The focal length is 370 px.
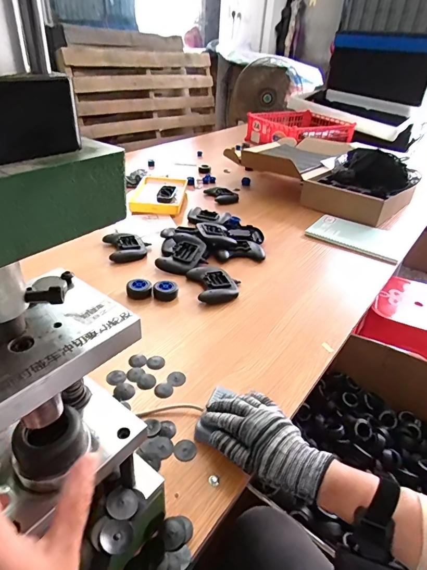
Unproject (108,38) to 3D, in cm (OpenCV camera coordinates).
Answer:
(-66.2, -154.6, 233.3)

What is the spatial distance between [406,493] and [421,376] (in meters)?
0.751

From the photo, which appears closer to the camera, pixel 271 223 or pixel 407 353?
pixel 407 353

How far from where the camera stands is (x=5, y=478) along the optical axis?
0.955 ft

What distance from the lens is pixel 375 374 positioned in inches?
45.33

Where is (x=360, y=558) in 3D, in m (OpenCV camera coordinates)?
(0.156, 0.290, 0.394)

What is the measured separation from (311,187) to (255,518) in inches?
43.31

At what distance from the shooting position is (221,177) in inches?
69.79

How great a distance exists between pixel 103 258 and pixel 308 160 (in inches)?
42.55

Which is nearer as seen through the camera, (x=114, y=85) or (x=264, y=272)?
(x=264, y=272)

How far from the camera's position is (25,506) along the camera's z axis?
0.905ft

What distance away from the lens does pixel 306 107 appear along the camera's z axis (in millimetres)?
2457

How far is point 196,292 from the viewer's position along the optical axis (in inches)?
33.07

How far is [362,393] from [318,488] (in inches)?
30.59

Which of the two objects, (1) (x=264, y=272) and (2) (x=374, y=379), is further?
(2) (x=374, y=379)

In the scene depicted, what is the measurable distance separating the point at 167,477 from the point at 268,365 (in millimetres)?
273

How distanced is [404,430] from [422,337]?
0.375m

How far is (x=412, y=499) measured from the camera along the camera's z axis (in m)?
0.397

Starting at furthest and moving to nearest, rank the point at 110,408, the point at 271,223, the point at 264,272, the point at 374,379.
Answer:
the point at 271,223, the point at 374,379, the point at 264,272, the point at 110,408

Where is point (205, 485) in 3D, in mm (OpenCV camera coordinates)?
(-9, 249, 461)

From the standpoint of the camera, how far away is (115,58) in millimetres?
2412

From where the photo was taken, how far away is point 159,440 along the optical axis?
509 mm

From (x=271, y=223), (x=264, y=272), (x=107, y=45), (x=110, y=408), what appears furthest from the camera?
(x=107, y=45)
